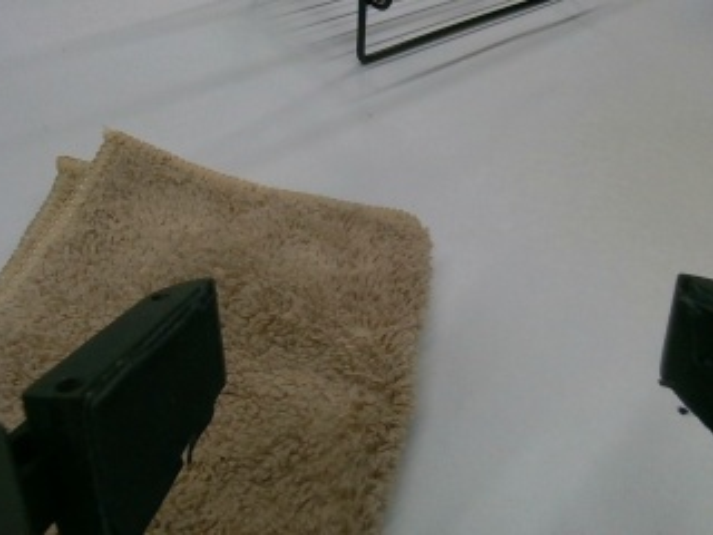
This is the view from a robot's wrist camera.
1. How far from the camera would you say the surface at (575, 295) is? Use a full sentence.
Seen from the camera, the surface at (575, 295) lies at a depth of 17.7 cm.
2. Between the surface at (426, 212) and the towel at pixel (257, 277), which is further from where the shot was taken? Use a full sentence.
In this photo, of the towel at pixel (257, 277) and the surface at (426, 212), the more distant one is the surface at (426, 212).
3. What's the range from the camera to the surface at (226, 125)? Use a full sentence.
The depth of the surface at (226, 125) is 22.7 cm.
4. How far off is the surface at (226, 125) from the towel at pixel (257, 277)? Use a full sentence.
The Euclidean distance from the towel at pixel (257, 277) to the surface at (226, 125) measures 9.8 cm.
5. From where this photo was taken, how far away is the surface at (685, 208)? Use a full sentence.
From the lens, the surface at (685, 208) is about 20.9 cm away.
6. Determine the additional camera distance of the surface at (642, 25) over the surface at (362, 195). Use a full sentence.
Depth-wise, the surface at (642, 25) exceeds the surface at (362, 195) by 12.0 cm.
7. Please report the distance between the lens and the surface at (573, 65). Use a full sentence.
Measured from the camera, the surface at (573, 65) is 28.1 cm away.
